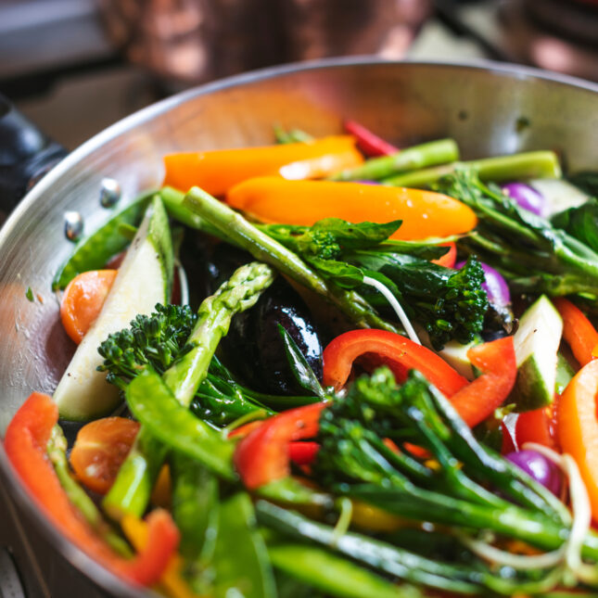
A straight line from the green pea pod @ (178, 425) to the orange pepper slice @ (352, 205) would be 13.4 cm long.
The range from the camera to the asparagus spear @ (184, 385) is 31.0 cm.
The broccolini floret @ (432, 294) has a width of 3.2 cm.
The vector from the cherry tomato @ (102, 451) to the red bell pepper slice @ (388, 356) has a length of 10.6 cm.
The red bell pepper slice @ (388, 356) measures 1.8 cm across.
